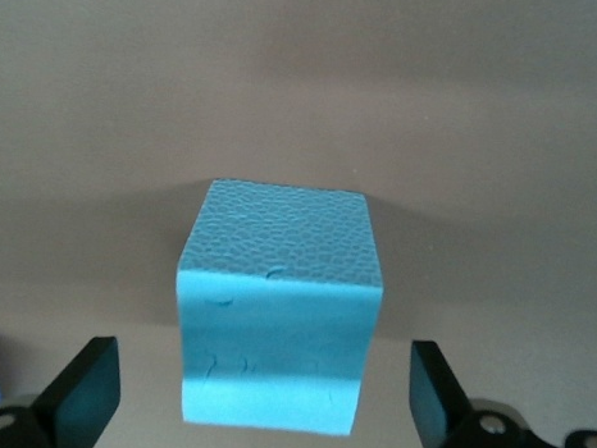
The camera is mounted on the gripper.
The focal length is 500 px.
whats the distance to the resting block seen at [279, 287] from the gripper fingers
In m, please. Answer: 0.034 metres in a straight line.
